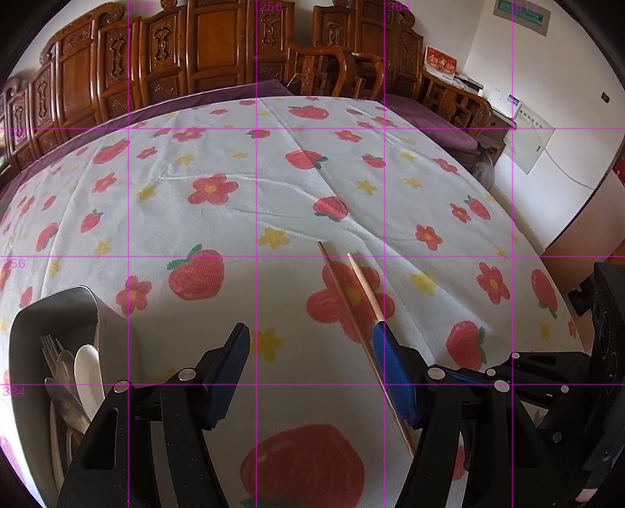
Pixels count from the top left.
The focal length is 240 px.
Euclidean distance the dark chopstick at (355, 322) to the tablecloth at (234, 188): 18.3 cm
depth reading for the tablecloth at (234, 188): 24.0 cm
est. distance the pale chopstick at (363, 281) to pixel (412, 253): 6.8 cm
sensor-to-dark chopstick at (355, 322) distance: 17.4 cm
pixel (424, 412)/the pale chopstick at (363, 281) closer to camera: pixel (424, 412)
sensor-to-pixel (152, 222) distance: 20.0 cm
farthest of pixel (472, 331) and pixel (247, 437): pixel (472, 331)
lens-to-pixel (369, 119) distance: 42.0 cm
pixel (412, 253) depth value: 22.2 cm
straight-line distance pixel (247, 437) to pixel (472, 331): 20.5 cm
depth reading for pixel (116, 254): 17.4 cm
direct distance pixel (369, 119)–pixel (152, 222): 43.9 cm
